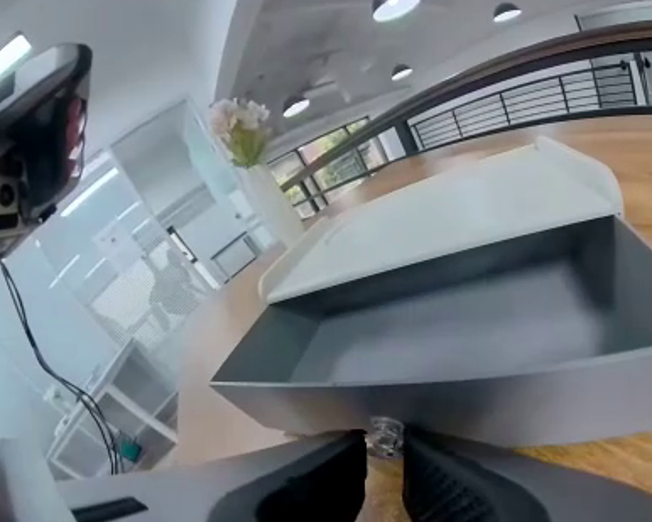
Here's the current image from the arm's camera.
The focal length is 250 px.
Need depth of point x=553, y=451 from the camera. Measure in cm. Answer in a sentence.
Its depth is about 7.3 cm.

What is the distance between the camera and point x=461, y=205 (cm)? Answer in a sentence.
Its depth is about 15.6 cm.

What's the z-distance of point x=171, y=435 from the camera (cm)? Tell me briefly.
Approximately 180.3 cm.

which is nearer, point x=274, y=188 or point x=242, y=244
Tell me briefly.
Should be point x=274, y=188.

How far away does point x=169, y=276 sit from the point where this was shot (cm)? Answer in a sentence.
I'd estimate 273.9 cm.

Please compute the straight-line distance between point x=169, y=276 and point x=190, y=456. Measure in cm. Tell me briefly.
Best guess: 295.3 cm.

